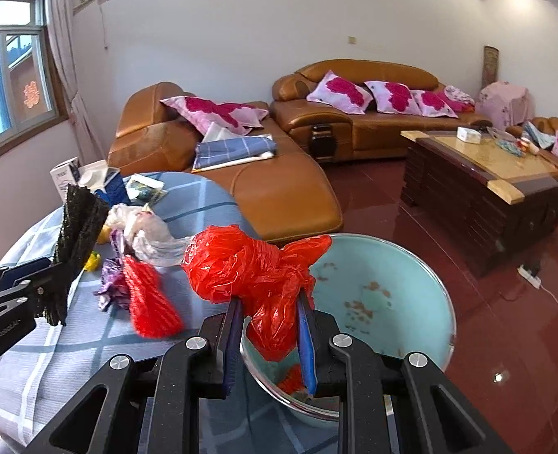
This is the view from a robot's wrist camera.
Question: Is a knotted red plastic bag visible? (yes/no)
Answer: Yes

Question: Guess how far the point at (x=81, y=229) is from the lens. Use inches. Leave out the unit.
Answer: 5.9

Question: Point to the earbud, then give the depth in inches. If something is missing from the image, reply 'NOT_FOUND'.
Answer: NOT_FOUND

Question: Give a pixel on a light blue bin, and its distance along the optical axis in inches. If something is missing from the image, reply 'NOT_FOUND'.
Answer: (x=383, y=291), 12.5 in

